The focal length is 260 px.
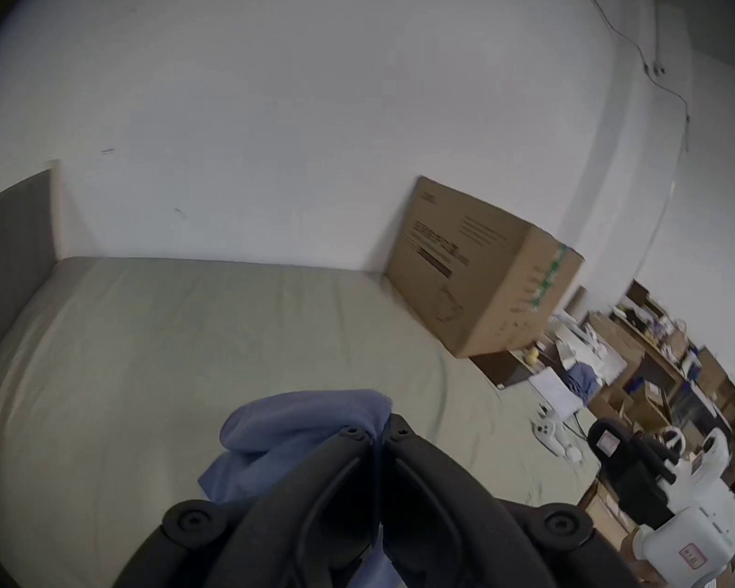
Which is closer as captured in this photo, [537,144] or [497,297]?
[497,297]

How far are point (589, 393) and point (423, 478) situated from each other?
1.231 metres

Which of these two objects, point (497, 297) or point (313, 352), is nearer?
point (313, 352)

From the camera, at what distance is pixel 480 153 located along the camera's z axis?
3.627ft

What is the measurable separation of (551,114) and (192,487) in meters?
2.101

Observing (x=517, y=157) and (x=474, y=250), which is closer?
(x=474, y=250)

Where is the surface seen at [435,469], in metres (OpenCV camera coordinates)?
(0.020, 0.052, 0.065)

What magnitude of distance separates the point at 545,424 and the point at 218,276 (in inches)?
44.48

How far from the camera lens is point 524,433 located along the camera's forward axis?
58.3cm

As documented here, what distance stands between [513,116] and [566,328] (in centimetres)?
112.1

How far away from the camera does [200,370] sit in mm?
482

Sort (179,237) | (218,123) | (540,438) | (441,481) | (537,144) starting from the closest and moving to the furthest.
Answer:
(441,481) → (540,438) → (218,123) → (179,237) → (537,144)

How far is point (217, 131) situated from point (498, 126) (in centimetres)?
123.8

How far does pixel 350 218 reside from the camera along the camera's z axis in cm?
107.2

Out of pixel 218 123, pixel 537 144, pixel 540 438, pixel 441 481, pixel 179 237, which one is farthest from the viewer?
pixel 537 144

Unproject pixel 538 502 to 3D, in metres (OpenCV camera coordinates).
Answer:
(0.385, 0.476, 0.386)

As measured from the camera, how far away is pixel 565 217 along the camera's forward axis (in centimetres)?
166.0

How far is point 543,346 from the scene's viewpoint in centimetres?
102.7

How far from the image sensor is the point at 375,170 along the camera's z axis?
988mm

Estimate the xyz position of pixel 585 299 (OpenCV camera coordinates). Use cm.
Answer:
(223.0, 3.2, 208.7)

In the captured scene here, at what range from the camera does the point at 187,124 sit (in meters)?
0.620

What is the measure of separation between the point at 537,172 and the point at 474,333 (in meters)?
1.239

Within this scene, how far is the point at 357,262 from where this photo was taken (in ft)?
3.946
